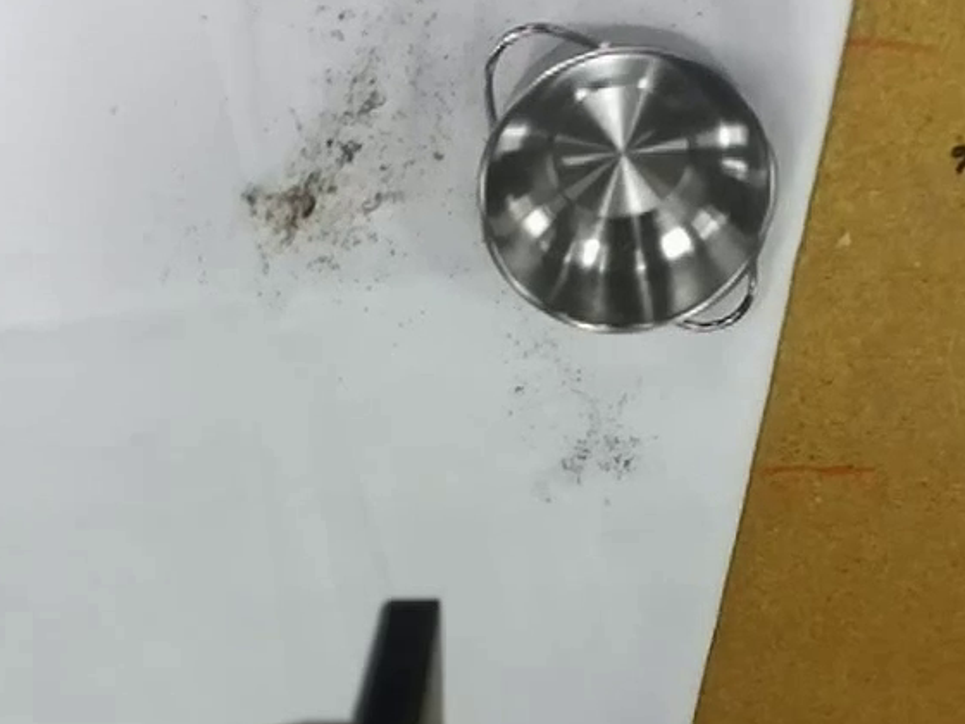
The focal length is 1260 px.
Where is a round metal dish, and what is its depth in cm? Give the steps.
Pixel: (629, 149)
Endpoints: (482, 170), (774, 192)
Span in pixels = √((774 − 482)² + (192 − 170)²) = 293 px
True span ≈ 12.4 cm
Distance from the camera = focal length × true span / span in pixels = 1260 × 12.4 / 293 = 53.3 cm
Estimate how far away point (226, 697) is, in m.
0.740
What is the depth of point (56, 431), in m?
0.642
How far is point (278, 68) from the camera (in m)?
0.539
